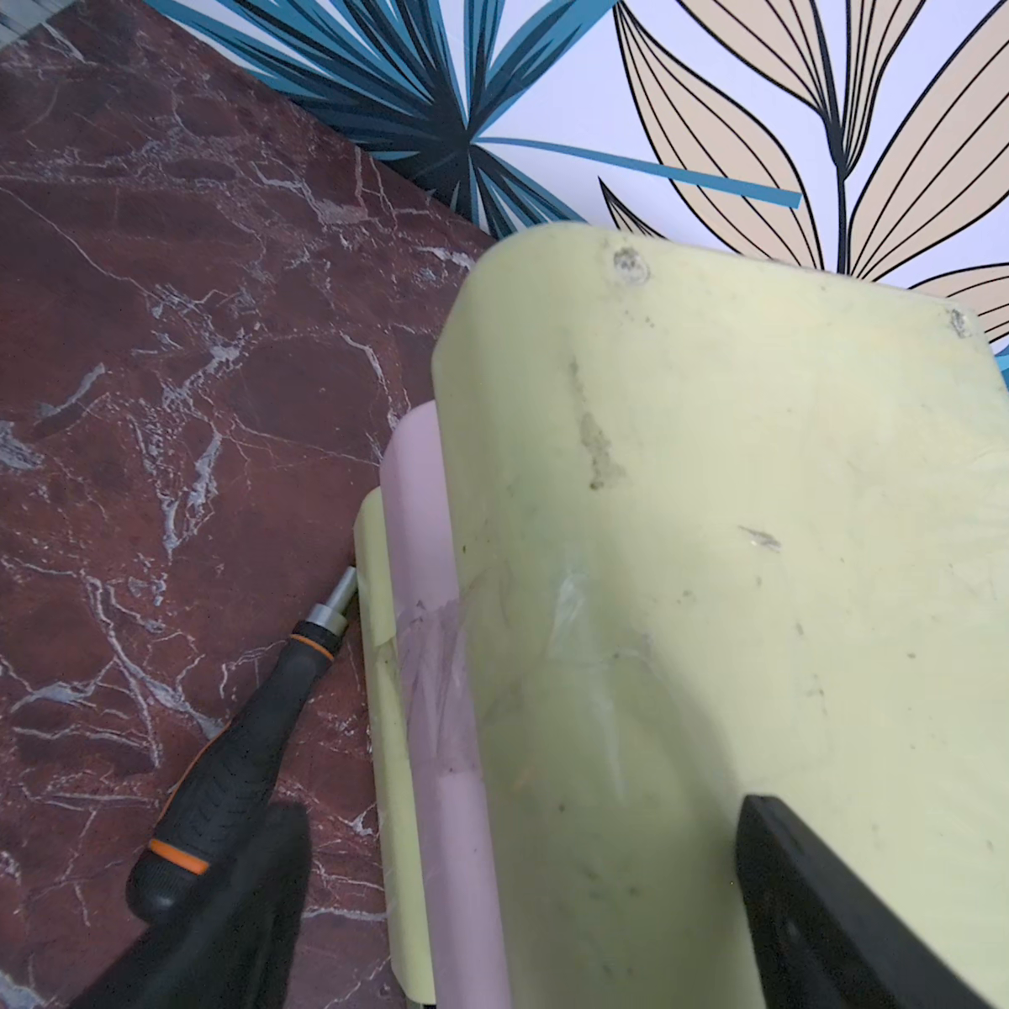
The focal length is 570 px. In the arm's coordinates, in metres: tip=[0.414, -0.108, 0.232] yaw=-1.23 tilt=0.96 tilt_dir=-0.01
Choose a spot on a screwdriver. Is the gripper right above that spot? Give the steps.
Screwdriver: at (227, 786)
Where the gripper would land: (509, 820)
Error right in the image ~ -0.042 m
Error up in the image ~ 0.000 m
Image right, in the arm's axes = (cos(yaw), sin(yaw)) = (cos(-1.23), sin(-1.23)) = (0.334, -0.942)
Image up, in the arm's axes = (-sin(yaw), cos(yaw)) = (0.942, 0.334)
Move = error right * image right + error up * image up = -0.042 * (0.334, -0.942) + 0.000 * (0.942, 0.334) = (-0.014, 0.040) m
New position = tip + move = (0.414, -0.108) + (-0.014, 0.040) = (0.400, -0.068) m
Length of the move = sqrt((-0.014)**2 + 0.040**2) = 0.042 m
Lined up (within 0.02 m)? 0.042 >= 0.02, so no
